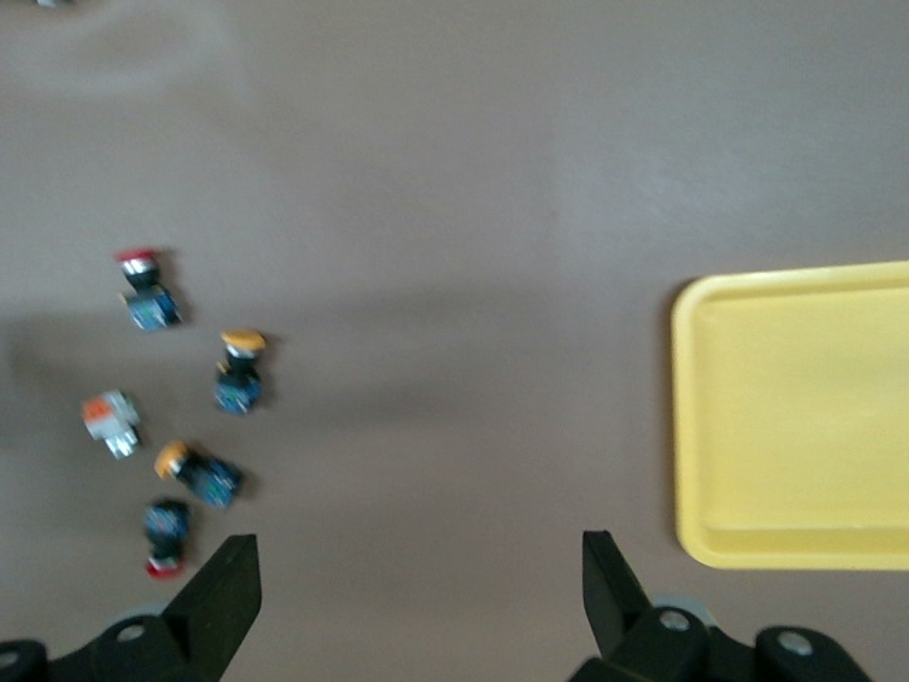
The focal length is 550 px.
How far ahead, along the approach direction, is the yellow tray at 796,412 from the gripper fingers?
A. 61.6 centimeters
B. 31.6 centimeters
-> B
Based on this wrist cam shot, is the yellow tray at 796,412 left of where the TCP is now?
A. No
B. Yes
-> A
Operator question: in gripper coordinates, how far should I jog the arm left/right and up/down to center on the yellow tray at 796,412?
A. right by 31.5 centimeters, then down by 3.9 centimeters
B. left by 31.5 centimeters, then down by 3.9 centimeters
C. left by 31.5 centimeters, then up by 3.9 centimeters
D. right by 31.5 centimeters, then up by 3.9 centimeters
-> A
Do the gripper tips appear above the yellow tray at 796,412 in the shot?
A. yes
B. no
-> B
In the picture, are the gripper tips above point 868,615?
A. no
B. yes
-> B
